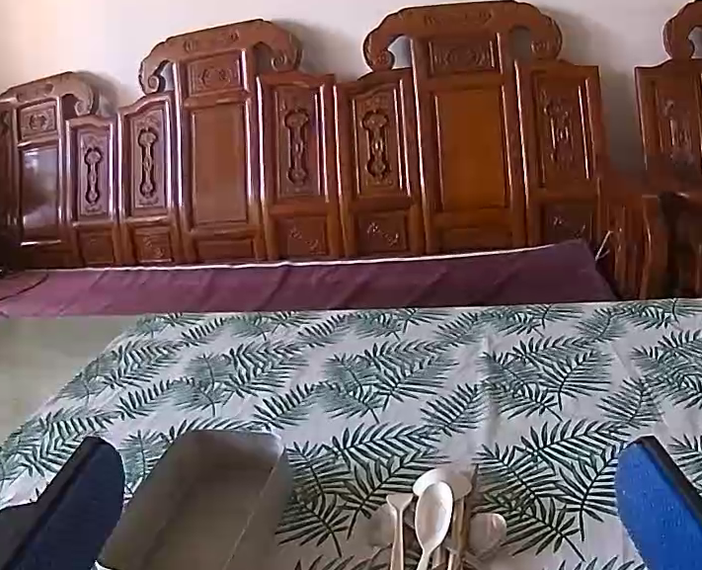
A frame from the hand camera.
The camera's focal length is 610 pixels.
1. Is it the case that pixel (445, 517) lies farther from the camera than pixel (189, 410)?
No.
2. Assess if pixel (5, 192) is at a larger distance from the camera than pixel (310, 566).
Yes.
3. Which sits closer to the camera, pixel (47, 293) or pixel (51, 232), in this frame?
Pixel (47, 293).
